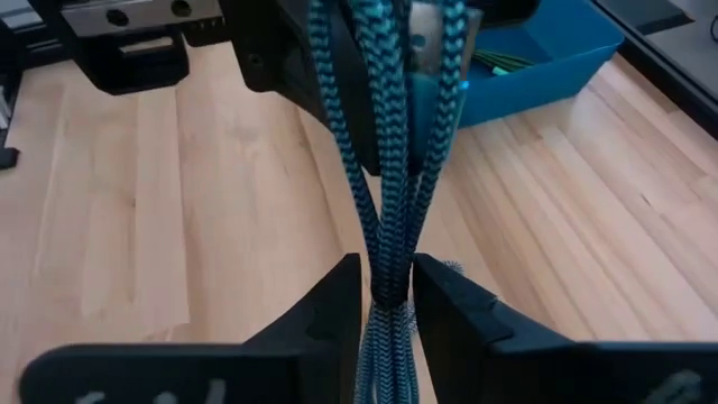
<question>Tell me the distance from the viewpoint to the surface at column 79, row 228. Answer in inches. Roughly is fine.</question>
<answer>about 14 in</answer>
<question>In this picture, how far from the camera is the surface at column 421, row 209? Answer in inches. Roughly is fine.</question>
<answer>about 4 in</answer>
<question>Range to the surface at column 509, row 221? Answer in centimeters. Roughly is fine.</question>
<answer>about 33 cm</answer>
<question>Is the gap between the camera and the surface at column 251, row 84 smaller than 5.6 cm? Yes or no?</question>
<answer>no</answer>
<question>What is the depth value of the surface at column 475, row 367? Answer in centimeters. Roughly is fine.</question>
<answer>about 7 cm</answer>
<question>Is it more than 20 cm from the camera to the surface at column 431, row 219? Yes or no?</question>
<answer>yes</answer>
